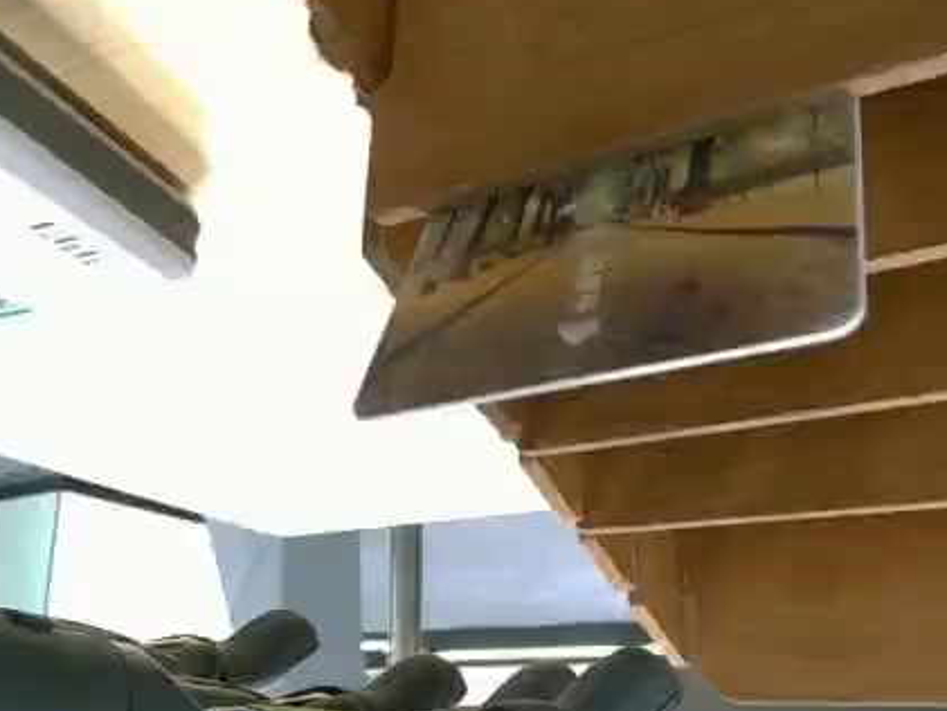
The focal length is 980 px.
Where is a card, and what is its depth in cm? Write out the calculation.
Position in the image: (612, 259)
Edges: (396, 298), (865, 210)
Size in the image = sqrt((865 - 396)**2 + (298 - 210)**2) = 477 px
Actual size ~ 5.6 cm
Depth = focal length * actual size / size in the image = 980 * 5.6 / 477 = 11.5 cm
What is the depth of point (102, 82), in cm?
24.1
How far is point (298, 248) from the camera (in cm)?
31.9
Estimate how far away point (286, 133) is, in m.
0.261
